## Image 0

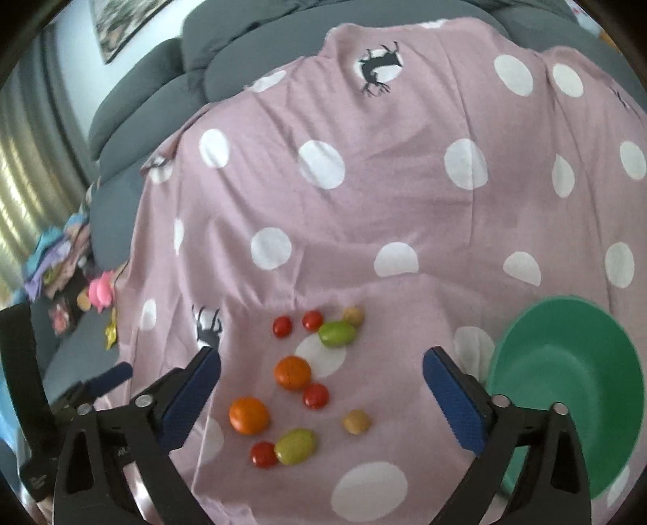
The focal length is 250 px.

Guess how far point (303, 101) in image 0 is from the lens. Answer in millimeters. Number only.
284

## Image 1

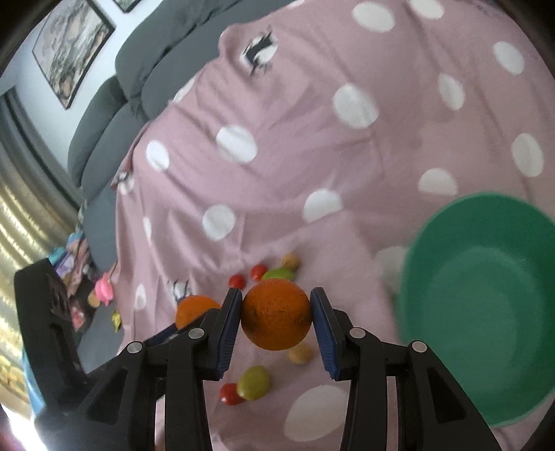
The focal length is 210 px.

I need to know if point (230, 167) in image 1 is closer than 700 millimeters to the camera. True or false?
true

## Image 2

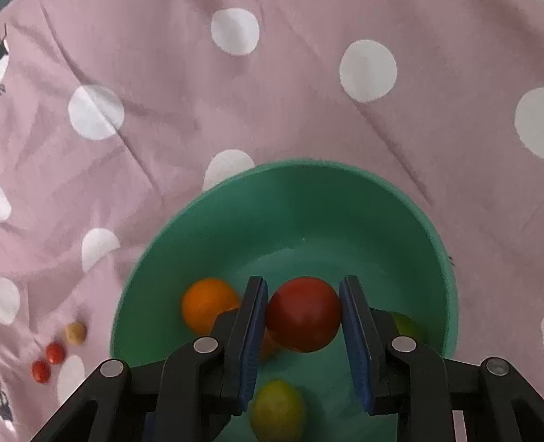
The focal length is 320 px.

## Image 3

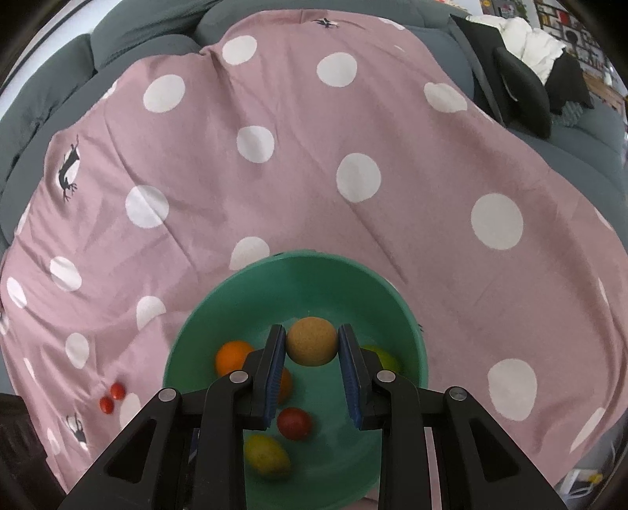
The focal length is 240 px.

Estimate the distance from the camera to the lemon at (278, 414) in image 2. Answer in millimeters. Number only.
159

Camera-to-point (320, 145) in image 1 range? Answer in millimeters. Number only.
305

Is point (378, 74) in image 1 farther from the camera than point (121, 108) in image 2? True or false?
false

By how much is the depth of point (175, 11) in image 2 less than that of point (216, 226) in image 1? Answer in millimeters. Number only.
104

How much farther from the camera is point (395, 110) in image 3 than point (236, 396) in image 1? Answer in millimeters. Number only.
72

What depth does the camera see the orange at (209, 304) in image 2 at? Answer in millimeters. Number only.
216

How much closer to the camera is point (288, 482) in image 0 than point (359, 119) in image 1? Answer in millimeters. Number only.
80

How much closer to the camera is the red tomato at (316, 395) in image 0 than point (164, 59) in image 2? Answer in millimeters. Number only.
79

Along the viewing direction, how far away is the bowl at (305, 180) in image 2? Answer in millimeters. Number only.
210

